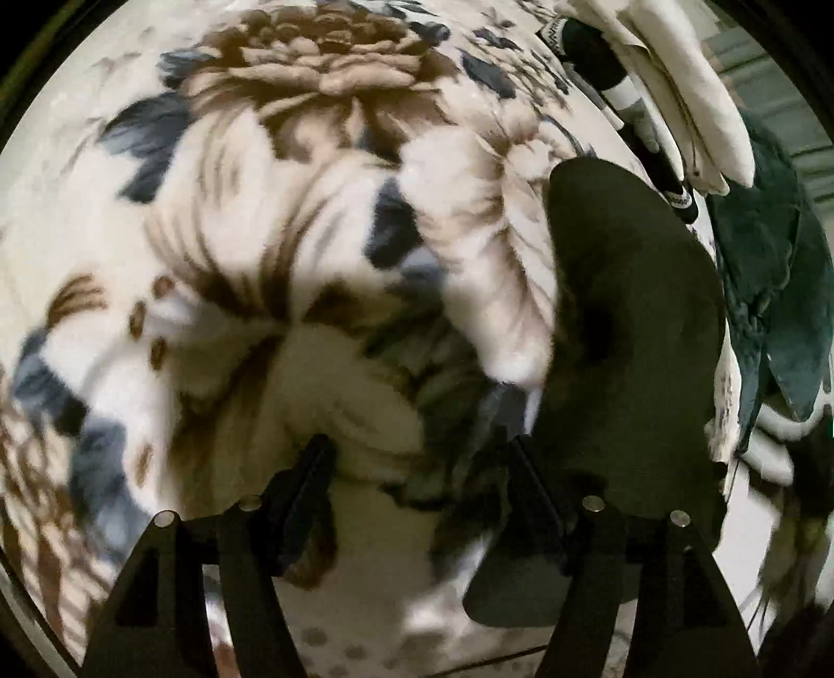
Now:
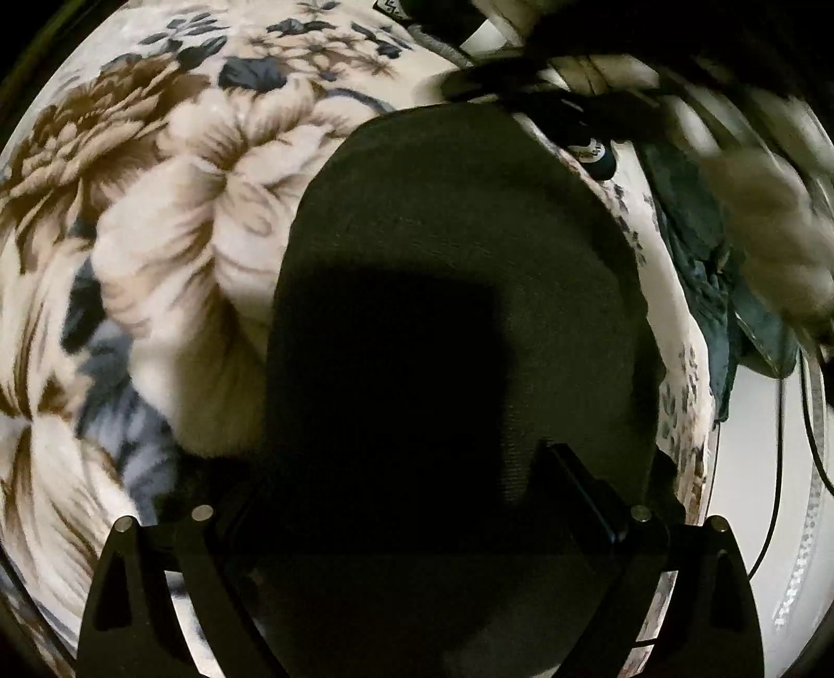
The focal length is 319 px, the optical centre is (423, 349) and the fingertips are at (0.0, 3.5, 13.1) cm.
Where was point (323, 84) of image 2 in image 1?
[538, 107]
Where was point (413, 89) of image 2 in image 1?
[585, 131]
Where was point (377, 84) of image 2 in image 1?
[565, 118]
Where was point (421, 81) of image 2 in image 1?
[588, 124]
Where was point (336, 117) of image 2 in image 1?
[553, 140]
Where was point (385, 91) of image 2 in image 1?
[571, 127]
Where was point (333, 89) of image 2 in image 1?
[544, 114]
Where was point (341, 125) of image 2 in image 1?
[556, 148]
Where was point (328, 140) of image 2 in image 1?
[551, 157]
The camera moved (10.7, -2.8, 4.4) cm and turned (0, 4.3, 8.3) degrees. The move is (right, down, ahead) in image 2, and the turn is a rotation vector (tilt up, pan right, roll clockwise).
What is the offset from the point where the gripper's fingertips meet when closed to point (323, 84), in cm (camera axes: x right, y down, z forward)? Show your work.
Match in image 1: (538, 107)
Lens distortion: too large to triangulate
Depth by eye ≈ 13.9 cm
Right of the camera ≈ -6.2 cm
Down from the camera ≈ -16.5 cm
Offset = (right, down, depth) - fingertips = (-6.2, -16.5, 13.9) - (0.0, 3.5, 13.1) = (-6.2, -20.0, 0.8) cm
If I closed now, would that point be between the fingertips? no
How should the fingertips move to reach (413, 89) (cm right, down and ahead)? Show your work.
Match in image 1: (585, 131)
Lens distortion: too large to triangulate
Depth by eye ≈ 17.5 cm
Right of the camera ≈ -0.8 cm
Down from the camera ≈ -18.9 cm
Offset = (right, down, depth) - fingertips = (-0.8, -18.9, 17.5) - (0.0, 3.5, 13.1) = (-0.8, -22.4, 4.4) cm
If I closed now, would that point be between the fingertips? no
